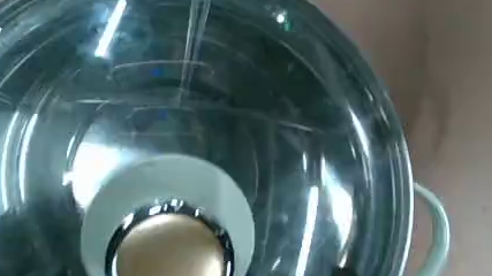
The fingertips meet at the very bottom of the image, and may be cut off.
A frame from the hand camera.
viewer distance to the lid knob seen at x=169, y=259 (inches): 6.2
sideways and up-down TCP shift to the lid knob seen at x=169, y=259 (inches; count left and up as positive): 0.4, 0.2
